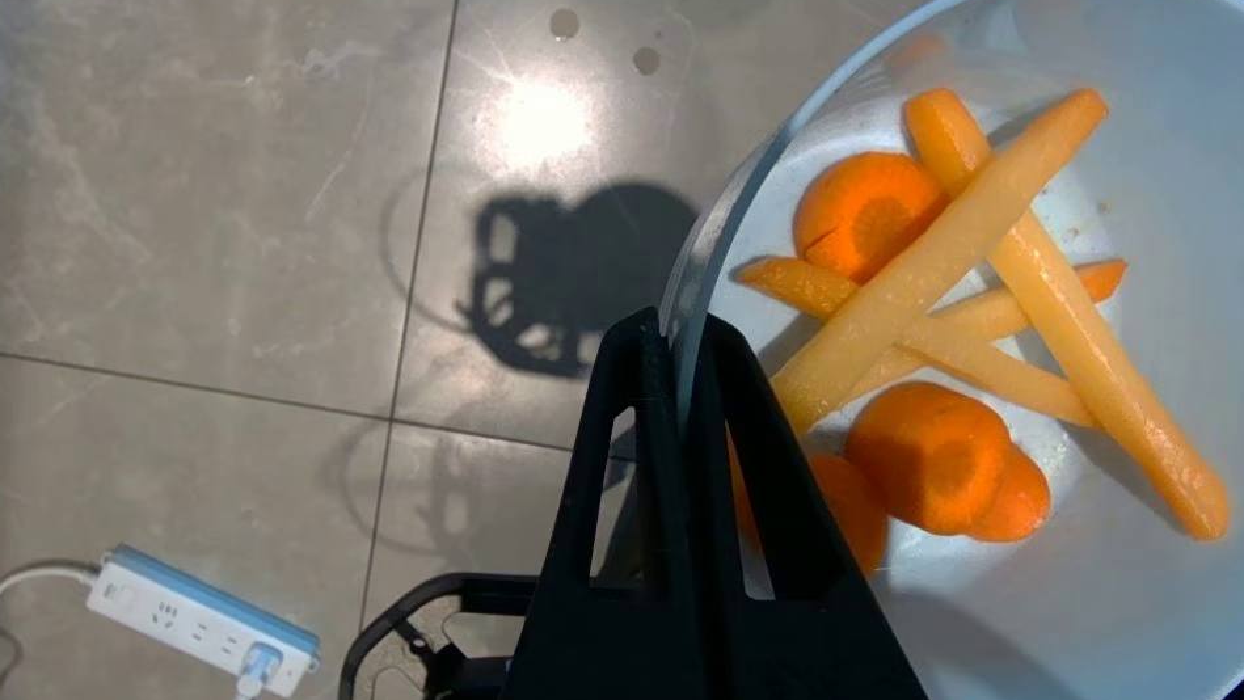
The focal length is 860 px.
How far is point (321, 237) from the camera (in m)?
0.75
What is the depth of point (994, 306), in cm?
15.5
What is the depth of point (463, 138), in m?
0.74
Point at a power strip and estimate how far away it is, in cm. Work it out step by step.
Pixel: (174, 608)
Opposite edges: (99, 573), (312, 670)
Span in the image = sqrt((312 - 99)^2 + (670 - 573)^2) = 234 px
Physical span: about 21.3 cm
Distance from the camera = focal length * physical span / span in the image = 860 * 21.3 / 234 = 78.3 cm
